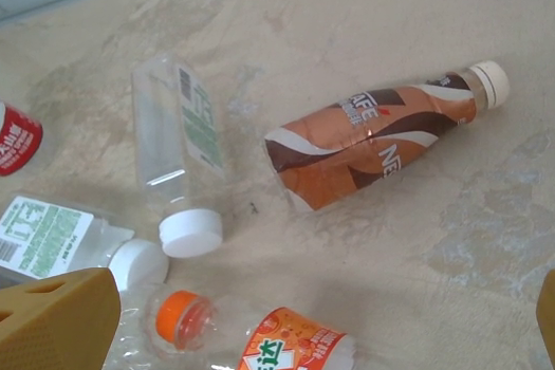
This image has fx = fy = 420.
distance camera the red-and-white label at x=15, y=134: 37.0 centimetres.
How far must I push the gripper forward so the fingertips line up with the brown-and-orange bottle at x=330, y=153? 15.1 centimetres.
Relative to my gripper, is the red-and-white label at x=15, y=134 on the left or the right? Left.
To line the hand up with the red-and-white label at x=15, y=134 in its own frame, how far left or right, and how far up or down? Left: 28.1 centimetres and down: 9.1 centimetres.
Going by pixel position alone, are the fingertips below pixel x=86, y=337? No.
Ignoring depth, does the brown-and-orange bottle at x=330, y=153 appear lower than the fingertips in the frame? No.
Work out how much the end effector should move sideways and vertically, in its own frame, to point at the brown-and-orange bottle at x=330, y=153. Right: 0.1 centimetres and down: 4.9 centimetres.
